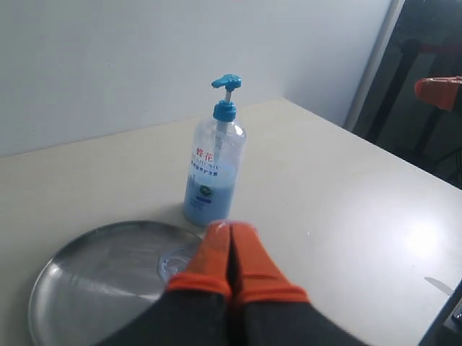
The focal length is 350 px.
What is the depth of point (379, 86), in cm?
193.9
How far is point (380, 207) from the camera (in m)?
0.740
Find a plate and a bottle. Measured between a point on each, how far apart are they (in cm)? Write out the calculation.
Plate: at (102, 277), depth ≈ 49.3 cm
Bottle: at (215, 166), depth ≈ 54.9 cm
Difference in the image plane ≈ 21.6 cm
Depth difference = 54.9 - 49.3 = 5.6 cm
Total distance = sqrt(difference in the image plane^2 + depth difference^2) = sqrt(21.6^2 + 5.6^2) = 22.3 cm
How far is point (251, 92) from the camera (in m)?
1.073
